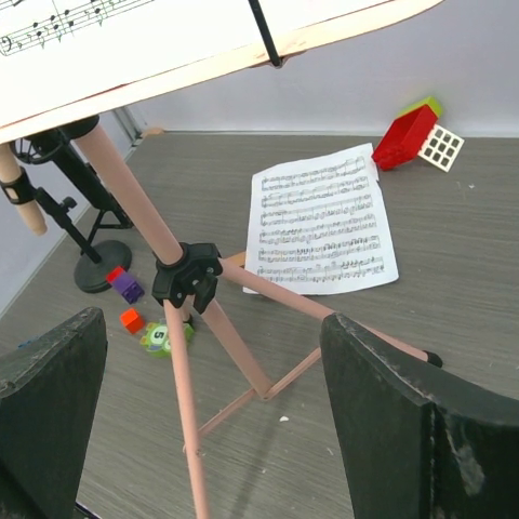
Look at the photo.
- If a lid made to fit the red block located at (x=397, y=150) were put over the paper located at (x=317, y=240), would it be too small?
- yes
- Would the green toy block located at (x=428, y=100) mostly fit inside a crop of the image's right half?
- yes
- If the photo were rotated a quarter turn clockwise, would the green toy block located at (x=428, y=100) end up nearer the bottom or top?
- bottom
- Would a sleeve tailored to the red block located at (x=397, y=150) be too loose on the paper located at (x=317, y=240)?
- no
